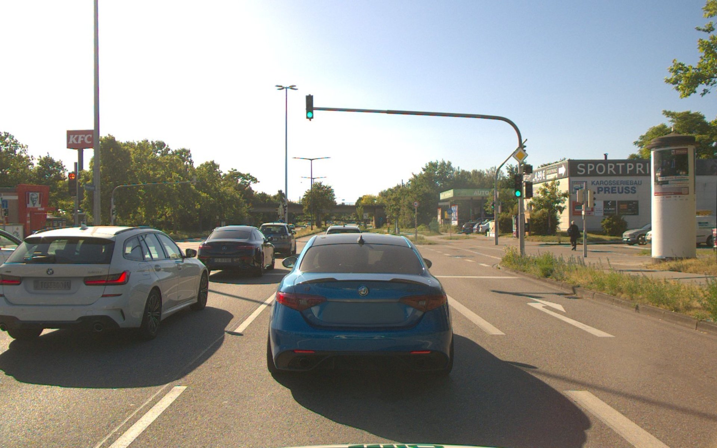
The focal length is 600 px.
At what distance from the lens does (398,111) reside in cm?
2245

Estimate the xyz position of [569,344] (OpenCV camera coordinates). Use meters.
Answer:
(2.72, 1.57, 8.01)

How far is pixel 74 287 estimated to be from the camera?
22.4 feet

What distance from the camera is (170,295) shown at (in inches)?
344

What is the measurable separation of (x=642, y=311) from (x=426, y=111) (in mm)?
12634

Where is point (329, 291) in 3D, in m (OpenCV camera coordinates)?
(-0.31, 0.59, 5.27)

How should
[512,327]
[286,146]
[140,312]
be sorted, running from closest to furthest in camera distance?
[140,312] → [512,327] → [286,146]

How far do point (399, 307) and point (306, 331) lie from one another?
83 centimetres

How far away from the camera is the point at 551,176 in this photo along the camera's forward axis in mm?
57368

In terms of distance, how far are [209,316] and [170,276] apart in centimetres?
154

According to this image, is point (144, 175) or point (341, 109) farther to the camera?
point (144, 175)

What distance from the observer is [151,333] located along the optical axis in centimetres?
770

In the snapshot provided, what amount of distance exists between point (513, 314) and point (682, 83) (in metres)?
17.0

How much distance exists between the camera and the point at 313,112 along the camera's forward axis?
2200 centimetres

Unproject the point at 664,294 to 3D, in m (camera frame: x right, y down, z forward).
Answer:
(5.37, 1.25, 10.79)

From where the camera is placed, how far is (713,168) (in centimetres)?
5363

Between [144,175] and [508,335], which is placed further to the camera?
[144,175]

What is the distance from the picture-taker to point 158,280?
8160 millimetres

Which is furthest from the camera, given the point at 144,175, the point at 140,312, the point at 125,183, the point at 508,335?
the point at 144,175

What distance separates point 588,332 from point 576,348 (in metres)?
1.41

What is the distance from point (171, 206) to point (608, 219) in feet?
178

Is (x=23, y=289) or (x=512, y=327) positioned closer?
(x=23, y=289)

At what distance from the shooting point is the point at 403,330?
5.27 metres
